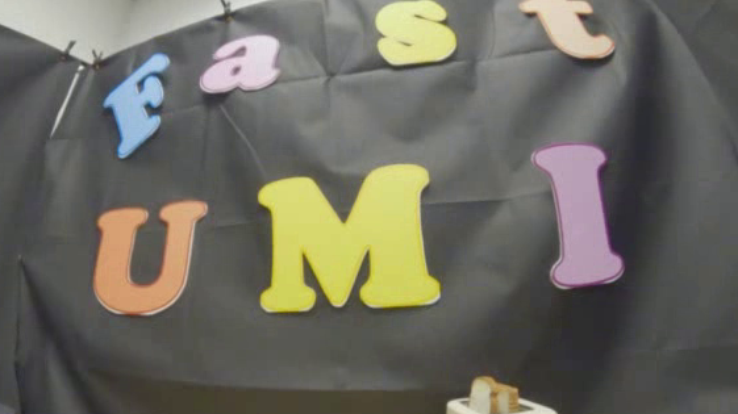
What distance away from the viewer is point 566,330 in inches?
28.03

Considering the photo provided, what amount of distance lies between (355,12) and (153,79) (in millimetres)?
668

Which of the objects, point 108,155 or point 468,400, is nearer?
point 468,400

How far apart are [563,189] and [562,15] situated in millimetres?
599

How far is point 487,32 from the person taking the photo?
1.006 m

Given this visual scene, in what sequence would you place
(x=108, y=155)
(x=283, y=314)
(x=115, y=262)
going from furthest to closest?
(x=108, y=155), (x=115, y=262), (x=283, y=314)

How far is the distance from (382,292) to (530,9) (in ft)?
3.050

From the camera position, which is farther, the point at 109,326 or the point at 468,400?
the point at 109,326

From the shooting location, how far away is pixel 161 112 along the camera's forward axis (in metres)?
1.148

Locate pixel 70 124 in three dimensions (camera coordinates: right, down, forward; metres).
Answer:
(-0.986, -0.386, 1.219)

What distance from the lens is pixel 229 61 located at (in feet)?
3.862

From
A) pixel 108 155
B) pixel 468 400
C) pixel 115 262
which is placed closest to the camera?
pixel 468 400

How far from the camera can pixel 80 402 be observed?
2.631 ft

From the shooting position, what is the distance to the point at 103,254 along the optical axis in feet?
3.145

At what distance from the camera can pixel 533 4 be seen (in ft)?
3.324

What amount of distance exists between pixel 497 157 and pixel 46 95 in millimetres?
1463

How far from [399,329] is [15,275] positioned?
1.086 metres

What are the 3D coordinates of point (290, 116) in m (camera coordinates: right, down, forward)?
(-0.179, -0.253, 1.016)

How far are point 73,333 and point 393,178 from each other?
0.896 meters

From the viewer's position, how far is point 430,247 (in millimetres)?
807

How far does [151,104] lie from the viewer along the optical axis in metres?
1.176

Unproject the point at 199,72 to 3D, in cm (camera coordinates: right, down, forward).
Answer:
(-47.7, -48.0, 118.3)
